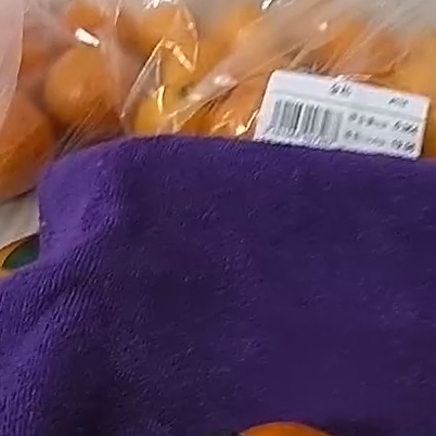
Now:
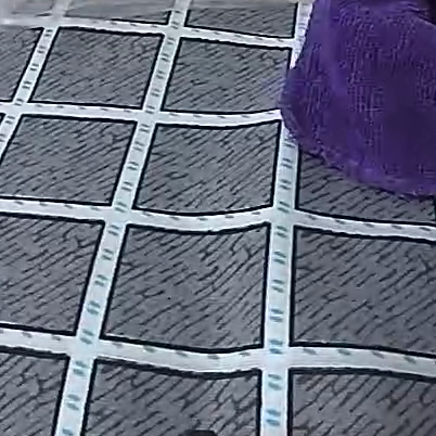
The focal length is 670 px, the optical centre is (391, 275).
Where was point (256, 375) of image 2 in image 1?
out of view
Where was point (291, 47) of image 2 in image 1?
out of view
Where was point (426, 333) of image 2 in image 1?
out of view
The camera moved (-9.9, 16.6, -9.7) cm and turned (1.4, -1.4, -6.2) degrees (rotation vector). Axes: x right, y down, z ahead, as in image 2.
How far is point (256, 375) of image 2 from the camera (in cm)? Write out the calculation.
Same point in image 1: out of view, so can't triangulate
Estimated depth ~ 13.3 cm
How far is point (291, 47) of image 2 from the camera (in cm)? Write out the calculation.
Same point in image 1: out of view, so can't triangulate
Estimated depth ~ 20.6 cm
